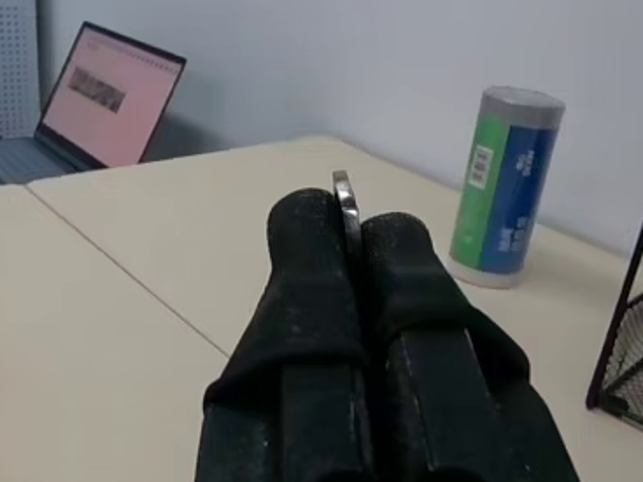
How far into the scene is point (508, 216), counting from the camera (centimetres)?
52.9 cm
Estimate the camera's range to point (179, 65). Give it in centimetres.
99.4 cm
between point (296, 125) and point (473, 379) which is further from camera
Point (296, 125)
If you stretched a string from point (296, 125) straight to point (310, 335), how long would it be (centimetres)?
88.9 cm
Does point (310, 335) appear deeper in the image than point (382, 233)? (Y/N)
N
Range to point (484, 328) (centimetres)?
7.4 cm
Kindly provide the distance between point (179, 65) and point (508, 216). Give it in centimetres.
62.9 cm
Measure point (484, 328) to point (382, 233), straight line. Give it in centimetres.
2.2 cm
